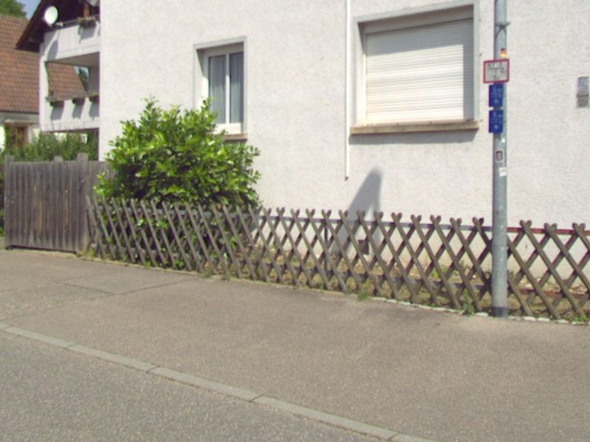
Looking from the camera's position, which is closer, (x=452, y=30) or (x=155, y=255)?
(x=452, y=30)

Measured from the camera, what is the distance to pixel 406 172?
367 inches

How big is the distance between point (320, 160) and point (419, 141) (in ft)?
5.15

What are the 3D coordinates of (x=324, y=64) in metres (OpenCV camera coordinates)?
(0.40, -2.09, 10.09)

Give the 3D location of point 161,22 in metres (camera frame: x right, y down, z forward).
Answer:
(-2.25, -3.23, 12.24)

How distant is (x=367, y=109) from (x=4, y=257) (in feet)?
19.2

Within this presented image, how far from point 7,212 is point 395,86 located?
6.58 metres

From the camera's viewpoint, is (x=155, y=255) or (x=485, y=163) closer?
(x=485, y=163)

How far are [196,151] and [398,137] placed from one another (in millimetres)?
2646

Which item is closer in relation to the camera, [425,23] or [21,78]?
[425,23]

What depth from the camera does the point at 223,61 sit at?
11.7 metres

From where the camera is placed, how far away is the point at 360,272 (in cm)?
931

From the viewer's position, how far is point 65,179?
35.8 ft

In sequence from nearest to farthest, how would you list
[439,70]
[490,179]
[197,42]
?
[490,179] < [439,70] < [197,42]

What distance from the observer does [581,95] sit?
311 inches

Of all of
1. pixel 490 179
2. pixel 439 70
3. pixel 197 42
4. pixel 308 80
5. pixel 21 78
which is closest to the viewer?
pixel 490 179

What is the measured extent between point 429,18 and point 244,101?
3.15 metres

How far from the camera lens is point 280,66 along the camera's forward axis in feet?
34.7

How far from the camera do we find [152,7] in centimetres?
1236

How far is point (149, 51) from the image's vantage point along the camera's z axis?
1247 cm

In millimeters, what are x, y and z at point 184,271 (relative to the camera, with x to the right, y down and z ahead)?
(-1400, 615, 9485)

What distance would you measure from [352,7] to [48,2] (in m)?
21.2

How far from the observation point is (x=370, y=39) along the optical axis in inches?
385
